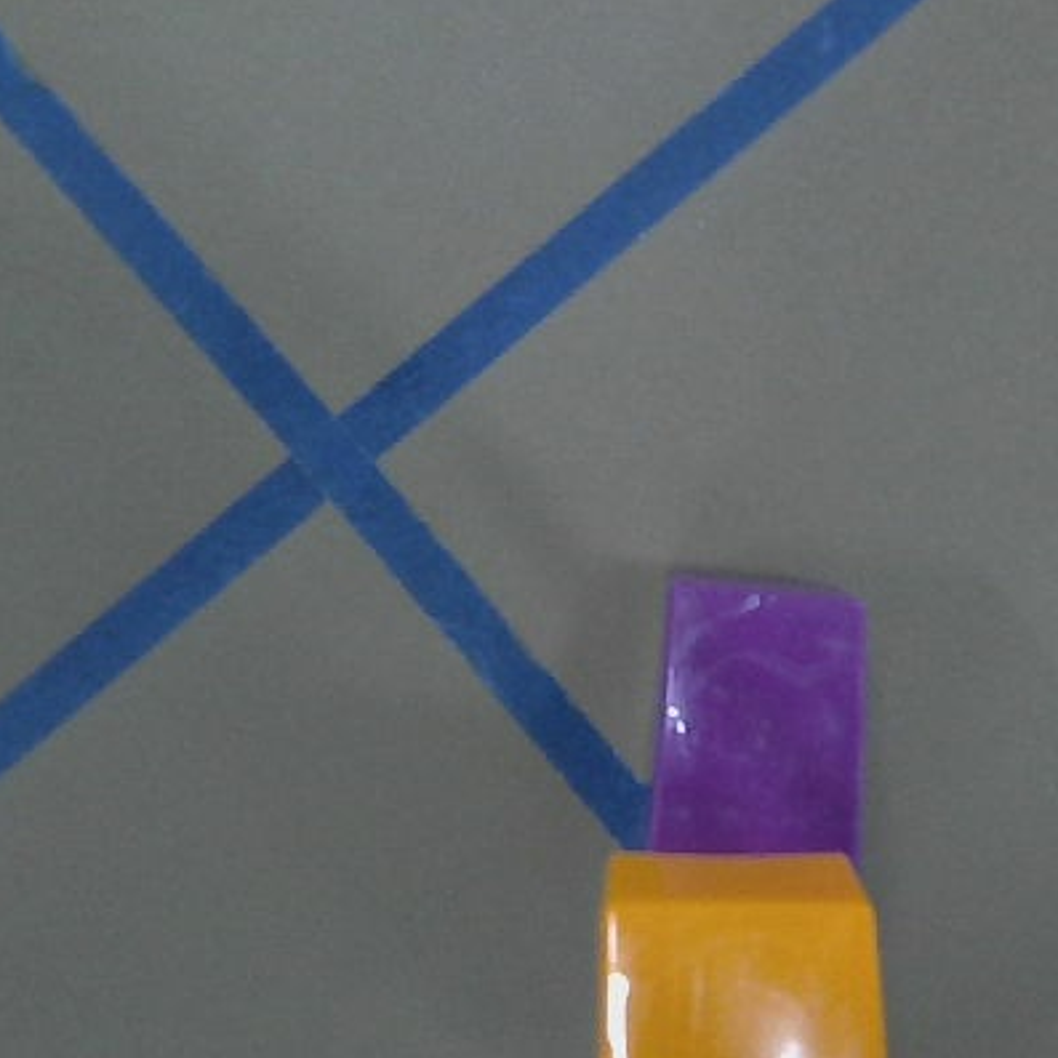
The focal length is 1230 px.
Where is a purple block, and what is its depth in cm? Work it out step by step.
Pixel: (760, 720)
Opposite edges: (658, 712), (863, 725)
Size in pixels = sqrt((863 - 658)**2 + (725 - 712)**2) = 205 px
Actual size ~ 3.2 cm
Distance = focal length * actual size / size in pixels = 1230 * 3.2 / 205 = 19.2 cm
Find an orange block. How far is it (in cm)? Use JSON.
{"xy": [739, 984], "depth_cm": 13.9}
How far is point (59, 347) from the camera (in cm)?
21.0
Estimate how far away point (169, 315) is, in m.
0.21
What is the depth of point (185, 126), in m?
0.21
